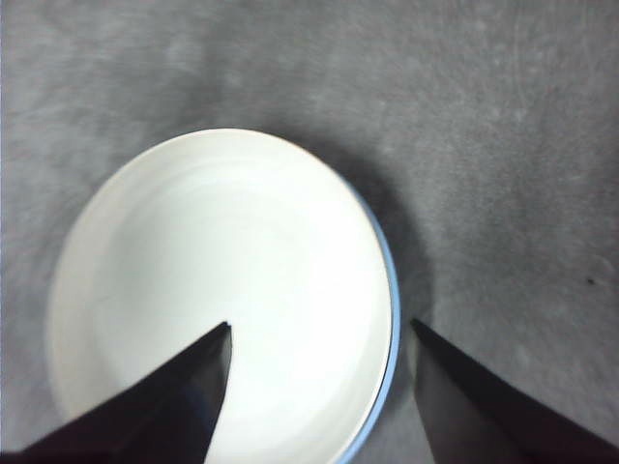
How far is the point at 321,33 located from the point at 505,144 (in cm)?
14.1

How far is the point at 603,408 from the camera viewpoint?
18.2 centimetres

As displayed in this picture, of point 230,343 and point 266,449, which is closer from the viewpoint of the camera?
point 230,343

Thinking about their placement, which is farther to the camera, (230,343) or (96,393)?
(96,393)

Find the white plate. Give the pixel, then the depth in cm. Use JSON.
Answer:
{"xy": [217, 299], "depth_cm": 26.2}

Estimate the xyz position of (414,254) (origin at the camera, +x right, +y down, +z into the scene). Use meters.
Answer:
(0.051, 0.013, 0.227)

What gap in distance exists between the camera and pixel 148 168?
0.285m

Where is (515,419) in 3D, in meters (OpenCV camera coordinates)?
(0.033, 0.032, 0.074)

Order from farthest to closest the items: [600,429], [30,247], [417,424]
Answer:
1. [30,247]
2. [417,424]
3. [600,429]

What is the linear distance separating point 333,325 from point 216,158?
12.3cm

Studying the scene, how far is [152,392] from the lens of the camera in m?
0.084

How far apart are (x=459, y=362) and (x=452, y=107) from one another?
0.178 m

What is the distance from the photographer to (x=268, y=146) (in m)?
0.240

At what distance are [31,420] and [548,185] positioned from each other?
0.359m

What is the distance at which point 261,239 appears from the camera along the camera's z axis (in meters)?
0.260

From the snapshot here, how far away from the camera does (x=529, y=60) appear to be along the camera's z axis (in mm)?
229

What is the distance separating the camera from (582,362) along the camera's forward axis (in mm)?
188

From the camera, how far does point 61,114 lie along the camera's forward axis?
0.370 metres
